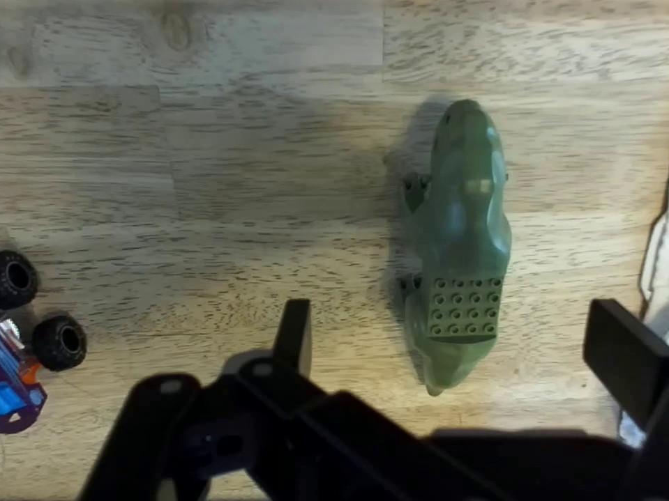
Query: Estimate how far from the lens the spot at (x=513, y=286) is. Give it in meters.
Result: 0.272 meters.
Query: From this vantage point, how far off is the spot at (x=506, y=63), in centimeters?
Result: 22.2 centimeters.
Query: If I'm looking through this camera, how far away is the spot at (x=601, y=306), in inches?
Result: 5.8 inches.
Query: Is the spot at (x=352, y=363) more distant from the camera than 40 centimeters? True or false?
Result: False.
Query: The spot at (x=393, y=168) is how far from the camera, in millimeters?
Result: 243 millimeters.
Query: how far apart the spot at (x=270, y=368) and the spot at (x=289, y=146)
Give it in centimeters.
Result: 14.5 centimeters.
